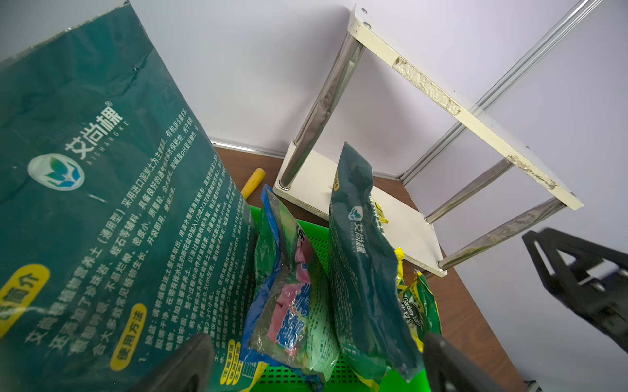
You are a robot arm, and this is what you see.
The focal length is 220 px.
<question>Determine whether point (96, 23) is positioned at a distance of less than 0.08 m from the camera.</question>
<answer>No</answer>
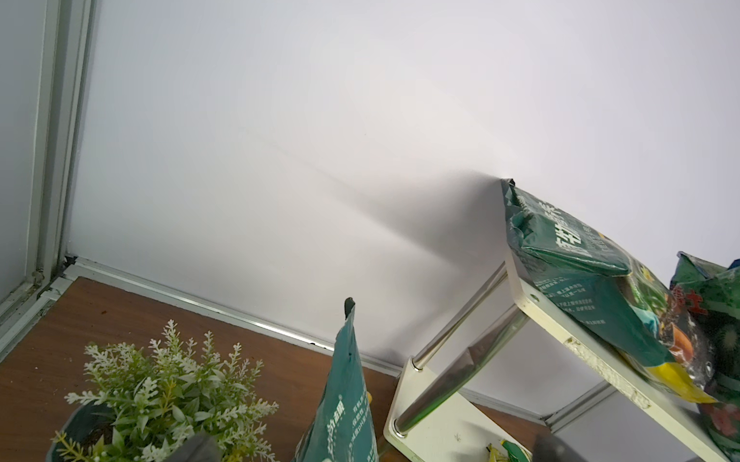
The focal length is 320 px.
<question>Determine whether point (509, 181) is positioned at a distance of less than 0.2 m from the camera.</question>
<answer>No</answer>
